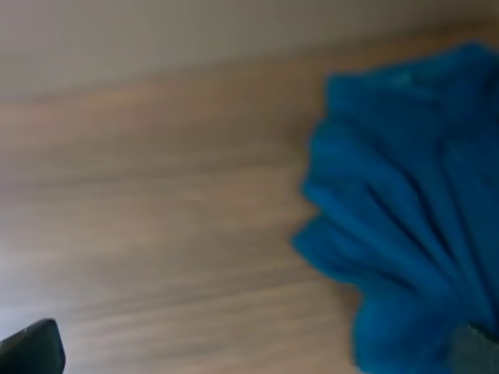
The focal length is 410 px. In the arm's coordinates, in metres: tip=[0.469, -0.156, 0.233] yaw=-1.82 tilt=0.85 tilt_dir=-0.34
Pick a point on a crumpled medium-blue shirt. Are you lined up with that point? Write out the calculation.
Crumpled medium-blue shirt: pixel (468, 208)
Going straight down, the gripper lands at: (234, 361)
Error right in the image: about 0.203 m
Error up in the image: about 0.127 m
Image right, in the arm's axes = (cos(yaw), sin(yaw)) = (cos(-1.82), sin(-1.82)) = (-0.247, -0.969)
Image up, in the arm's axes = (-sin(yaw), cos(yaw)) = (0.969, -0.247)
Move = error right * image right + error up * image up = 0.203 * (-0.247, -0.969) + 0.127 * (0.969, -0.247) = (0.073, -0.228) m
Goal = tip + move = (0.469, -0.156) + (0.073, -0.228) = (0.542, -0.384) m
Length of the move = sqrt(0.073^2 + (-0.228)^2) = 0.239 m
Lined up (within 0.02 m)? 0.239 >= 0.02, so no
